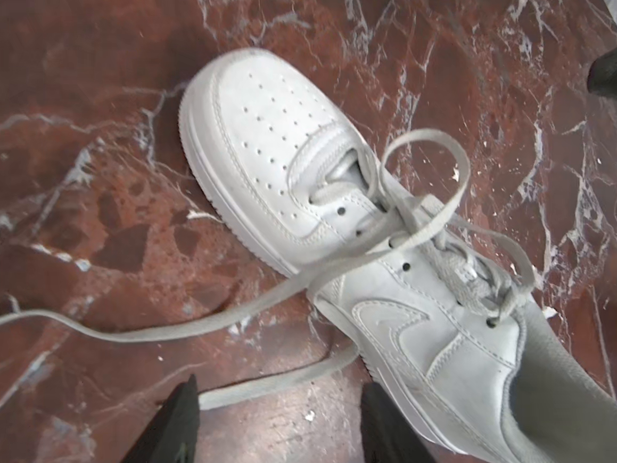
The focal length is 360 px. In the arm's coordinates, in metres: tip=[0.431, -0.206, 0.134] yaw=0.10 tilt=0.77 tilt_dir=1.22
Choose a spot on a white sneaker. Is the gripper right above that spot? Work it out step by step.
White sneaker: pixel (446, 326)
Spot straight below the gripper: (191, 340)
Gap right in the picture ≈ 0.095 m
Gap up in the picture ≈ 0.012 m
Picture right, in the arm's axes = (cos(yaw), sin(yaw)) = (cos(0.10), sin(0.10)) = (0.995, 0.100)
Picture up, in the arm's axes = (-sin(yaw), cos(yaw)) = (-0.100, 0.995)
Move = gap right × picture right + gap up × picture up = 0.095 × (0.995, 0.100) + 0.012 × (-0.100, 0.995) = (0.093, 0.021) m
New position = tip + move = (0.431, -0.206) + (0.093, 0.021) = (0.524, -0.185) m
Distance to move = √(0.093² + 0.021²) = 0.095 m
Lined up (within 0.02 m)? 0.095 ≥ 0.02, so no
